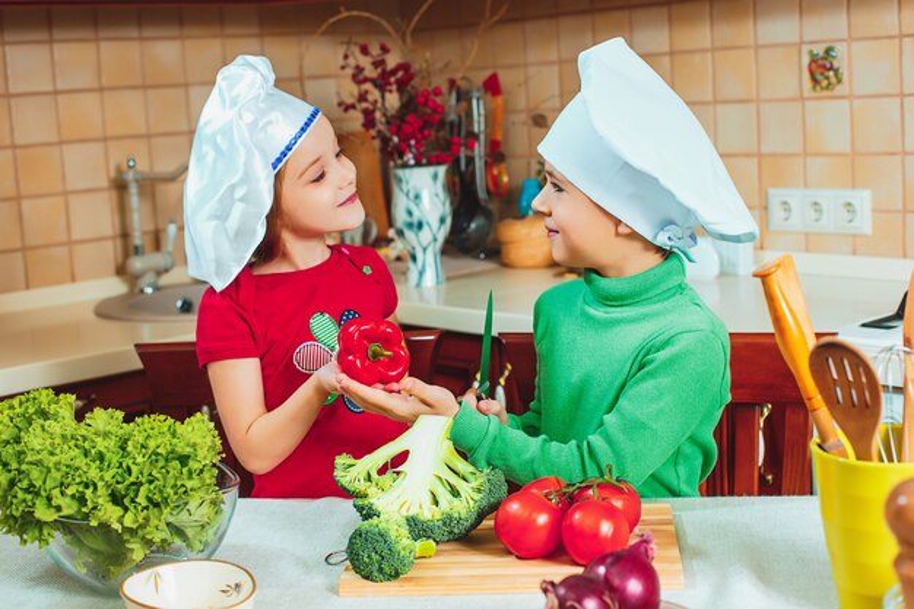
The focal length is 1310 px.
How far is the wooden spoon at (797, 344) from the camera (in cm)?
103.9
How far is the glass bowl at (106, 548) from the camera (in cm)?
116.5
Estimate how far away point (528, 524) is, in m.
1.193
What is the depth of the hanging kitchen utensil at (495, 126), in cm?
320.9
